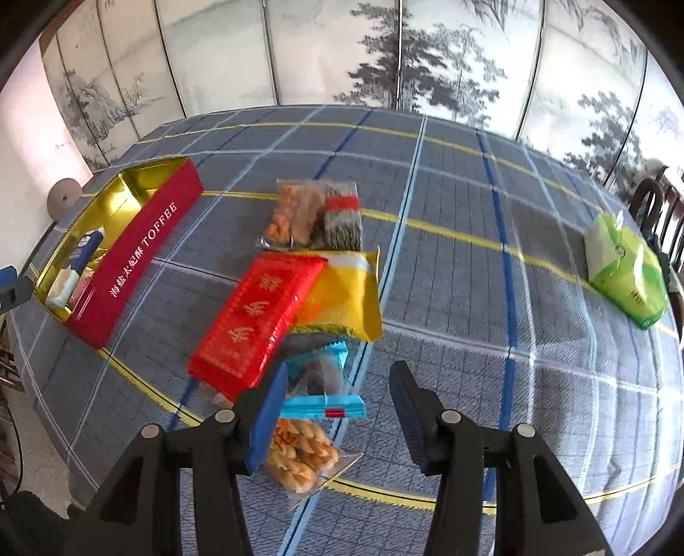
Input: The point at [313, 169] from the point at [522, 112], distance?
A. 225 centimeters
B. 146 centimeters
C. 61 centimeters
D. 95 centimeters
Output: D.
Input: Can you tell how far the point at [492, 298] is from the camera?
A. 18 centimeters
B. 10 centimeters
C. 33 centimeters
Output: A.
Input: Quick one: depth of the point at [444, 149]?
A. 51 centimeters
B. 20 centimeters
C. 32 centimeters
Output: C.
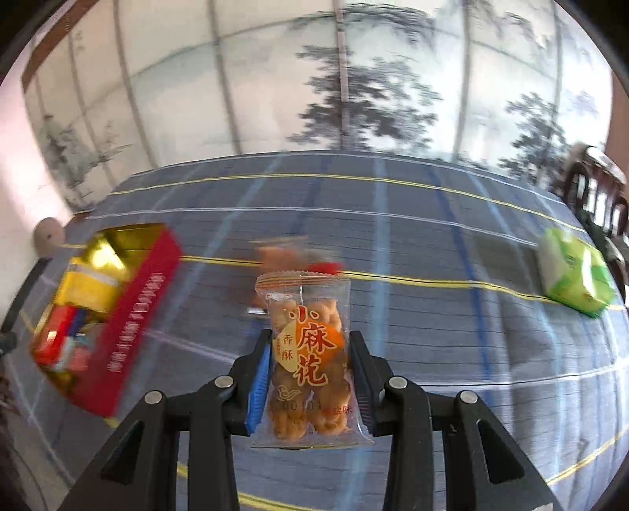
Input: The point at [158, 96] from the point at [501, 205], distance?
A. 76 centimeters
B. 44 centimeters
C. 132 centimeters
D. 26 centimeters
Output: C.
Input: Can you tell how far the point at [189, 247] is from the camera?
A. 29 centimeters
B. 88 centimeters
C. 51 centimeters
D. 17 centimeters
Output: A.
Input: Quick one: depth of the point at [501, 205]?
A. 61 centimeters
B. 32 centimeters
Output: B.
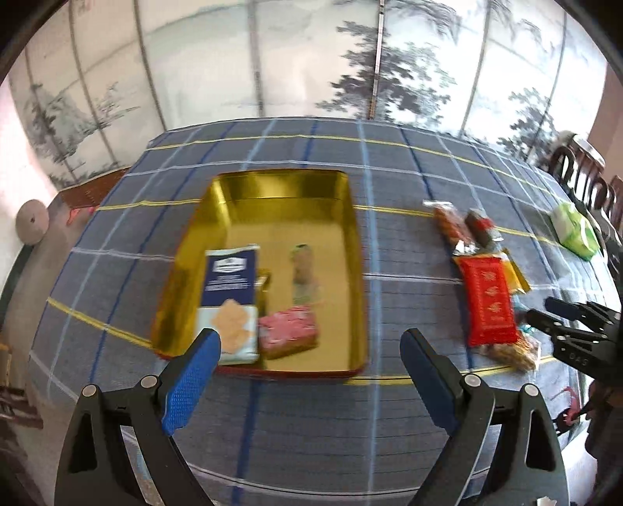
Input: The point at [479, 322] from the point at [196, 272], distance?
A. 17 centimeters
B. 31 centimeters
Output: B.
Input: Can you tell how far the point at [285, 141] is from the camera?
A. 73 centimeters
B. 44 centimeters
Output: B.
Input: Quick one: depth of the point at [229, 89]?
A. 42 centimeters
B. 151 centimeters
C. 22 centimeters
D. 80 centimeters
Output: D.
